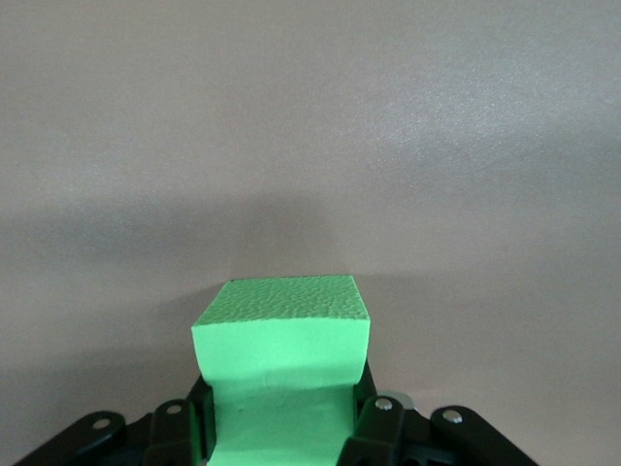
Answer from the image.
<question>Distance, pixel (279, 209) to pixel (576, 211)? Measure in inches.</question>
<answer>5.6</answer>
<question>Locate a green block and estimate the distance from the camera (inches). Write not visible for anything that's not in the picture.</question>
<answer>(280, 378), 4.9 inches</answer>
